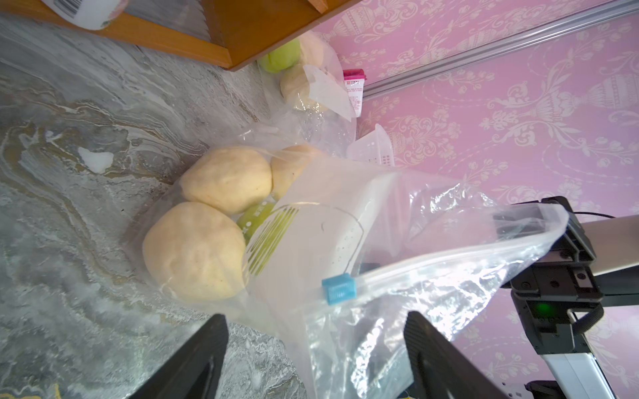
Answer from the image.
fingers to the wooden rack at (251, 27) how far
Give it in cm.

Close to 29.5 cm.

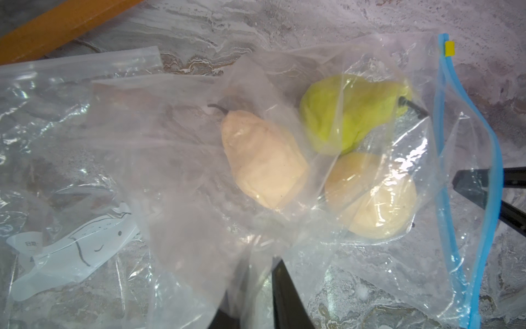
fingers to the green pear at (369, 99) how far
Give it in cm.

Close to 14.5 cm.

